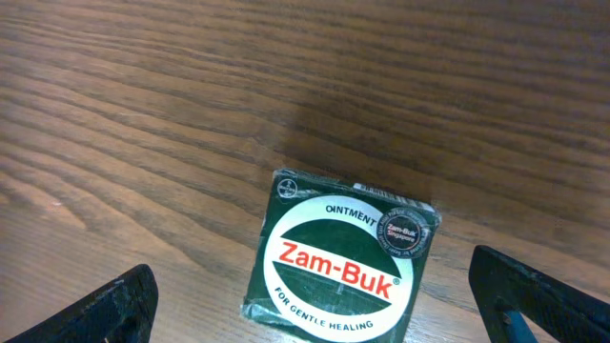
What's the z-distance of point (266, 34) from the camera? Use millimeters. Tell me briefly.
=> The z-distance from the camera to point (266, 34) is 147 mm.
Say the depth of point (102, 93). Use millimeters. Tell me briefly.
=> Looking through the camera, point (102, 93) is about 171 mm away.
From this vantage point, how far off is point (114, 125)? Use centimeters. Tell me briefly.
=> Point (114, 125) sits 16.9 cm from the camera.
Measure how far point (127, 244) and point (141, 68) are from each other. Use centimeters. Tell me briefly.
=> Straight-line distance, point (127, 244) to point (141, 68): 9.6 cm.
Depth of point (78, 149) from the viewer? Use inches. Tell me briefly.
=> The depth of point (78, 149) is 6.9 in.
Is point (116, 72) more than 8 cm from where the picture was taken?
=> Yes
